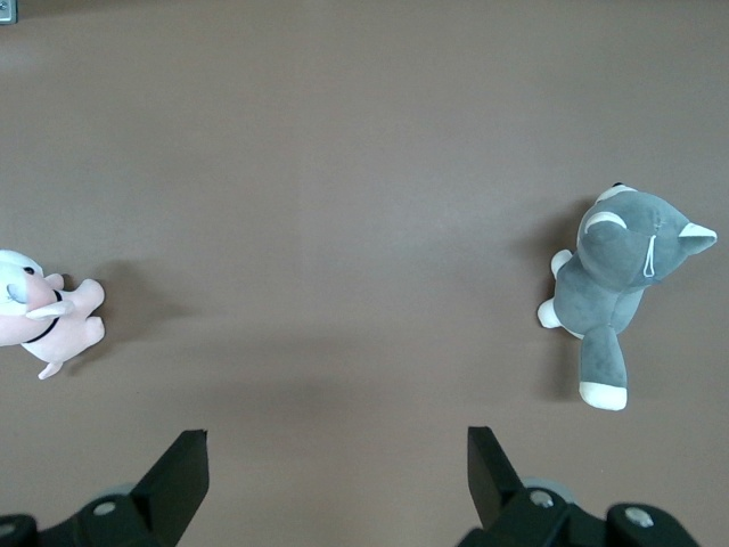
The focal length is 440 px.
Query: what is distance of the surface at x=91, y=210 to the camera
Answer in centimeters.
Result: 63.8 cm
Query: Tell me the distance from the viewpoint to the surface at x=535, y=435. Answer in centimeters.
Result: 63.7 cm
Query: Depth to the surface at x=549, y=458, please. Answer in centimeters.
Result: 63.8 cm
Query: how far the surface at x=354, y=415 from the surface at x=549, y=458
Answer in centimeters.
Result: 29.1 cm
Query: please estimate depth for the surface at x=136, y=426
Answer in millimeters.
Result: 644 mm
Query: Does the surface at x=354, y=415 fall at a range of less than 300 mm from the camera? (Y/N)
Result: N
